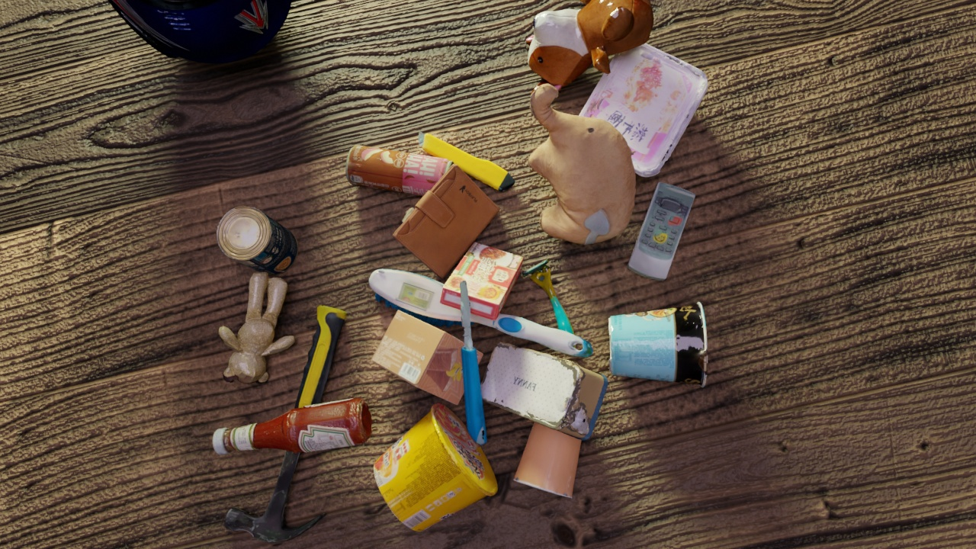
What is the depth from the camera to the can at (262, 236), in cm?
96.6
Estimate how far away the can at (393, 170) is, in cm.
99.9
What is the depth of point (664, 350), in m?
0.861
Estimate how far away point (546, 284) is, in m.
0.952
